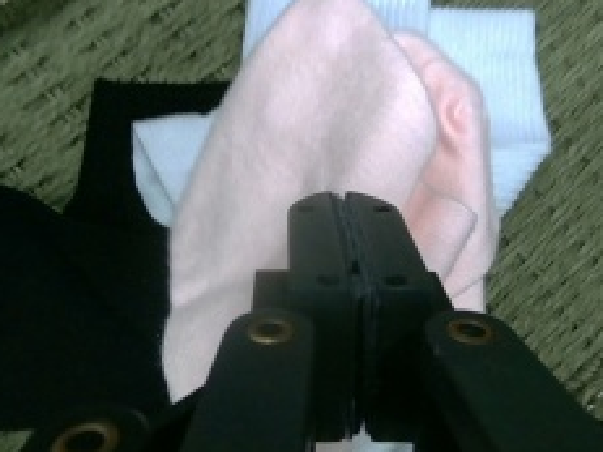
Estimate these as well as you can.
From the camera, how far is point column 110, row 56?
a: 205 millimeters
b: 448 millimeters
a
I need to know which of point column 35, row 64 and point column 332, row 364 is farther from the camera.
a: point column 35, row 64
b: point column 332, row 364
a
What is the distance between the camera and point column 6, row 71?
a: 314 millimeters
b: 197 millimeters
b
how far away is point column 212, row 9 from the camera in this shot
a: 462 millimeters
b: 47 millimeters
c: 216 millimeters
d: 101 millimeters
c
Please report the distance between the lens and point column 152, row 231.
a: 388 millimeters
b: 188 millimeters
b
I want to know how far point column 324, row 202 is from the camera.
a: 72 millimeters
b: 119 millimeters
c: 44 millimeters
b
